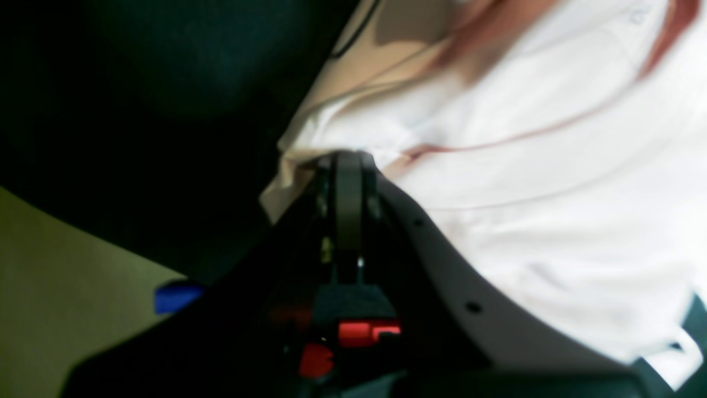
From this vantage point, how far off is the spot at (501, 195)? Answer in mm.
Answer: 132 mm, roughly.
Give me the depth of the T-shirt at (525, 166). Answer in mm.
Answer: Roughly 133 mm.
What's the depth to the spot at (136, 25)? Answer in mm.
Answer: That's 102 mm.
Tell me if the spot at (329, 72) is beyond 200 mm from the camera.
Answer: no
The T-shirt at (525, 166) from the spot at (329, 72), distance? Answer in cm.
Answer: Best guess: 9.2 cm.
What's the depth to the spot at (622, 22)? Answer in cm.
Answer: It's 11.4 cm away.
